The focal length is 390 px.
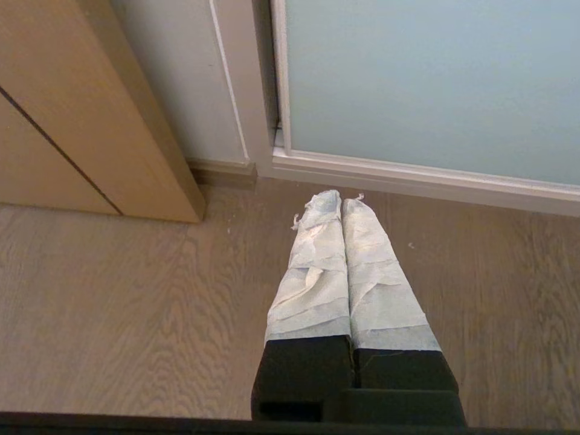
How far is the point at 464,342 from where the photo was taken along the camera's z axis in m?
0.694

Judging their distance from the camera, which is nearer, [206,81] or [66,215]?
[206,81]

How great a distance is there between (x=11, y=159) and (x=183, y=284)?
344 millimetres

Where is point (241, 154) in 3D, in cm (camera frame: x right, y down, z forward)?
(-9.1, -12.0, 75.6)

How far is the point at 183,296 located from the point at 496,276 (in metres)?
0.602

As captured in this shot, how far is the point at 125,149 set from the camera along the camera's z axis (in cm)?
55.5

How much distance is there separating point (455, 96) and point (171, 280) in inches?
23.10

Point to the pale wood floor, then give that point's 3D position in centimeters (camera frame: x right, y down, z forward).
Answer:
(93,302), at (-36.7, 15.9, 73.8)

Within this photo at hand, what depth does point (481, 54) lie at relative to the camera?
1.650 feet

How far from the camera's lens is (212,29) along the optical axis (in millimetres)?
498

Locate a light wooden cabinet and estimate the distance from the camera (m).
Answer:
[33, 108], 0.490 m

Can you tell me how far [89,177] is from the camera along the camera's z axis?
2.122ft

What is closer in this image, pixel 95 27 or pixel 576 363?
pixel 95 27

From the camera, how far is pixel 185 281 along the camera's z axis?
75.0 cm

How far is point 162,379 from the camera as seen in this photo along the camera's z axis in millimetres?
681

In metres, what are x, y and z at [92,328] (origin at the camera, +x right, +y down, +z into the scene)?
(-0.360, 0.204, 0.719)

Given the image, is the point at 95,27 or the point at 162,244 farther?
the point at 162,244

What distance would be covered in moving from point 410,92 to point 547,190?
387 mm

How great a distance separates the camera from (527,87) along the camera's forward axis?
0.542m
